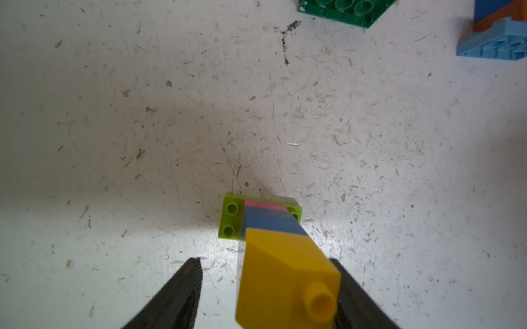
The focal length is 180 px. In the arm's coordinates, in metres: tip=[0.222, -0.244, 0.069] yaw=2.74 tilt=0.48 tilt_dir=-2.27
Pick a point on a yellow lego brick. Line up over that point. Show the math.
Yellow lego brick: pixel (289, 284)
Spot straight below the gripper: (262, 268)
Offset right in the picture ≈ 0.004 m
Offset up in the picture ≈ 0.015 m (measured parallel to the ground, though from here the point appears below the landing spot)
Picture right, in the arm's axes = (cos(yaw), sin(yaw)) = (cos(2.74), sin(2.74)) = (-0.920, 0.391)
Picture up, in the arm's axes = (-sin(yaw), cos(yaw)) = (-0.391, -0.920)
Move = offset right × picture right + offset up × picture up = 0.004 × (-0.920, 0.391) + 0.015 × (-0.391, -0.920) = (-0.010, -0.012) m
Goal = tip + move = (0.222, -0.244) + (-0.010, -0.012) = (0.212, -0.256) m
Length of the move = √((-0.010)² + (-0.012)²) = 0.016 m
Lined up before moving (within 0.02 m)? 0.016 < 0.02, so yes
